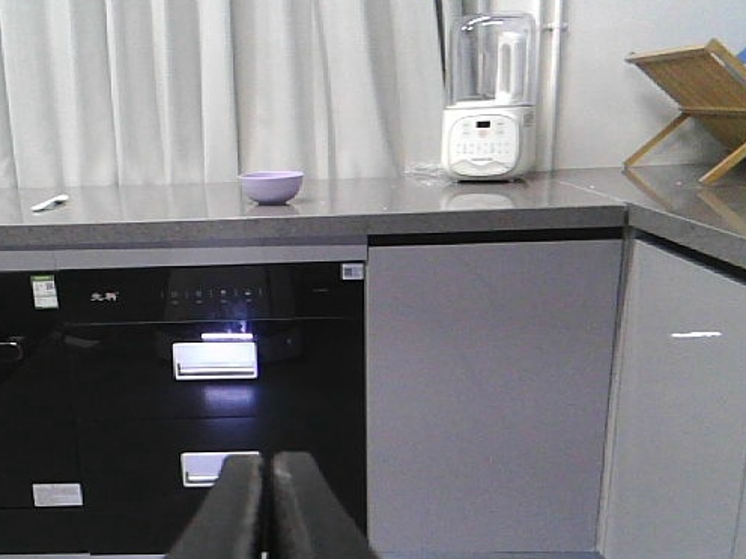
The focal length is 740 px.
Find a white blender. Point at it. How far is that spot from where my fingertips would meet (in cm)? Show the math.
Where the fingertips would meet: pixel (269, 508), depth ≈ 12.0 cm
White blender: pixel (489, 113), depth ≈ 162.3 cm
Ahead = object depth − fingertip depth = 162.3 − 12.0 = 150.3 cm
Right of the fingertips ≈ 47.7 cm
Down from the fingertips ≈ -48.3 cm
Total distance = √(ahead² + right² + down²) = √(150.3² + 47.7² + (-48.3)²) = 164.9 cm
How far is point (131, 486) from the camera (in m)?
1.534
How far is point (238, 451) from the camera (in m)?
1.492
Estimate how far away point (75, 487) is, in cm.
153.5
